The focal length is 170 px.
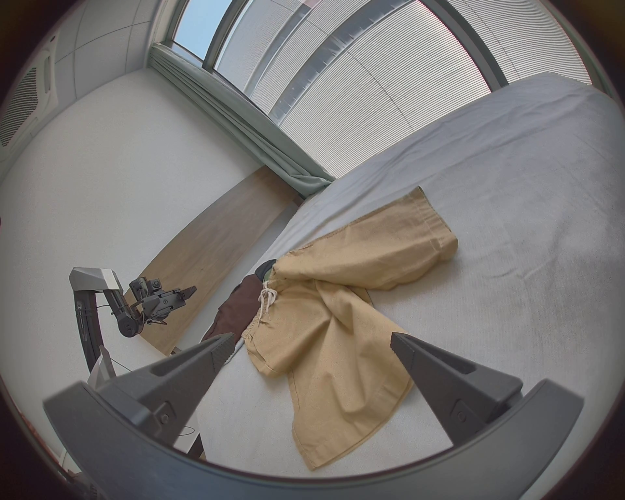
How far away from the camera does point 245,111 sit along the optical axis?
38.74 inches

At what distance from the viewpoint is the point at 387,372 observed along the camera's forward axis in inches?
5.02

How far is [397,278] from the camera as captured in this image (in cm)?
19.7

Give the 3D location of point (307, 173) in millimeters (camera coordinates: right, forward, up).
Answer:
(-29, 1228, 588)

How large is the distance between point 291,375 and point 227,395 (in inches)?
8.78

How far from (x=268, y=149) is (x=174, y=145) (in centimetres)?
73.0

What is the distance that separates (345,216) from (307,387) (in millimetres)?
462

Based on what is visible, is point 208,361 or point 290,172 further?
point 290,172

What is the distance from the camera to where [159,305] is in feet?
1.069

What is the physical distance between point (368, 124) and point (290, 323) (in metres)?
1.177

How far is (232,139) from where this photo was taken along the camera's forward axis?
1.213m

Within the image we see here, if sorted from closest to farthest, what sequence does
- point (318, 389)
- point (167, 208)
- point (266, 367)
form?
1. point (318, 389)
2. point (266, 367)
3. point (167, 208)

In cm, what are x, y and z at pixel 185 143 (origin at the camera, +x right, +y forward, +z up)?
(-96.2, 96.2, 81.0)

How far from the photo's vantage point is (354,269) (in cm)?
23.8

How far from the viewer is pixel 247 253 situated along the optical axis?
3.531ft

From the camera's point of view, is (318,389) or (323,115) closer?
(318,389)

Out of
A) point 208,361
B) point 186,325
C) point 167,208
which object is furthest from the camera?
point 167,208

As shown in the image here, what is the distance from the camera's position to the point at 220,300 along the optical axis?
2.978ft

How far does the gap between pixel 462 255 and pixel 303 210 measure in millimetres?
1064

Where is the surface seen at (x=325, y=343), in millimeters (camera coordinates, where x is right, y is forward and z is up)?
(18, 209, -124)

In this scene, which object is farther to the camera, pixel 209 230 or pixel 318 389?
pixel 209 230

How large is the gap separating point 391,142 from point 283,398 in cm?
129.6

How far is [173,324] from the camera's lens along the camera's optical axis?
701mm
